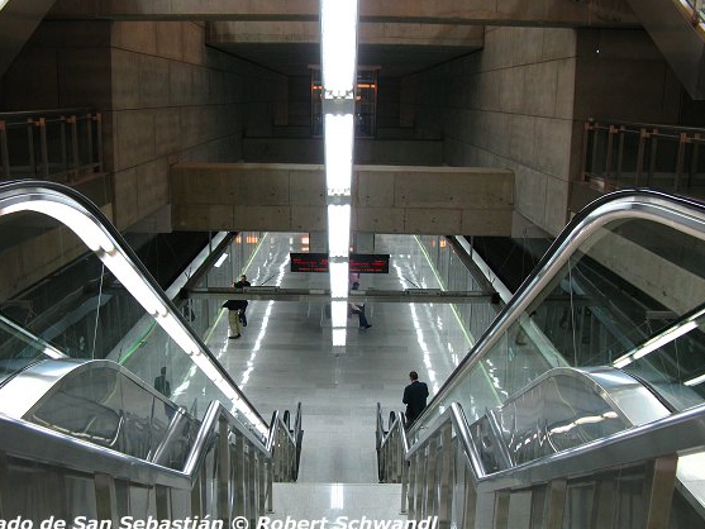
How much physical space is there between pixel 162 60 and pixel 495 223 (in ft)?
19.7

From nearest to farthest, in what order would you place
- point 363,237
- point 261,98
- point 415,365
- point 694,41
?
1. point 694,41
2. point 415,365
3. point 363,237
4. point 261,98

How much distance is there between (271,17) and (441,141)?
11191mm

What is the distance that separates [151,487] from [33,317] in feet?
2.96

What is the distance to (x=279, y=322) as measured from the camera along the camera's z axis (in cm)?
1820

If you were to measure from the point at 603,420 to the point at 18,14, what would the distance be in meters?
7.55

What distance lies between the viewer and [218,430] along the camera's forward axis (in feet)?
15.4

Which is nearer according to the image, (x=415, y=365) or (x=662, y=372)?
(x=662, y=372)

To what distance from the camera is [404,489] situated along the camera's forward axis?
6.67 m

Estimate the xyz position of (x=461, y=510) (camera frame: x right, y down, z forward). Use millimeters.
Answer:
(647, 1465, 4620)

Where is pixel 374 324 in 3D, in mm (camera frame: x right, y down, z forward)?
(509, 1423, 18318)

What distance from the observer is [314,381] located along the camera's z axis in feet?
46.7

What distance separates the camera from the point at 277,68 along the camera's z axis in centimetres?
2577

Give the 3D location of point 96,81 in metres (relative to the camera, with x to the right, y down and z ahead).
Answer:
(-3.19, -2.28, 9.59)

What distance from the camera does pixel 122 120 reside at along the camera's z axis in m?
10.0

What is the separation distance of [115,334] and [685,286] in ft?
10.0

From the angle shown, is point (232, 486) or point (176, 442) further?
point (232, 486)

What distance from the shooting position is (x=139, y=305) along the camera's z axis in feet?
16.1

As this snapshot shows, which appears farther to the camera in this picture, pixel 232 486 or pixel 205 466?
pixel 232 486

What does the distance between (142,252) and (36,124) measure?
4.56 metres

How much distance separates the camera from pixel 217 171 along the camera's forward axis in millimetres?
12993

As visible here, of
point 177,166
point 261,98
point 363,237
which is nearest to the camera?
point 177,166

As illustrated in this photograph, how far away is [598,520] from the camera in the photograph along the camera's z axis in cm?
245
